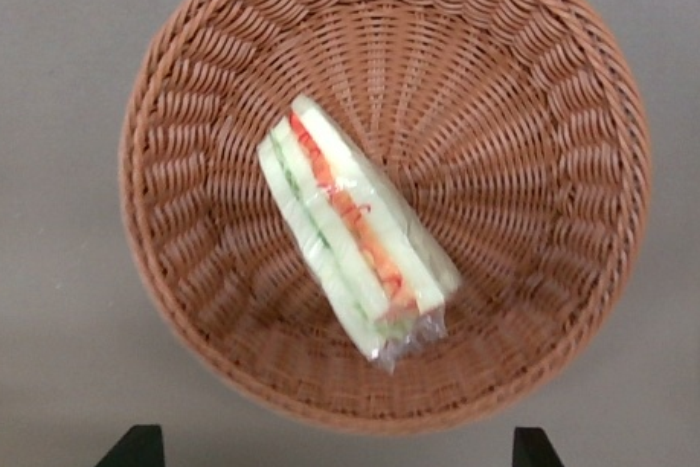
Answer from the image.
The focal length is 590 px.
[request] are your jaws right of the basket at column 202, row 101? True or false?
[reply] true
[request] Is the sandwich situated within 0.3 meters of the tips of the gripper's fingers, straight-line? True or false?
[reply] true
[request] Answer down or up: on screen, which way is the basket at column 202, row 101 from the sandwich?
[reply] up
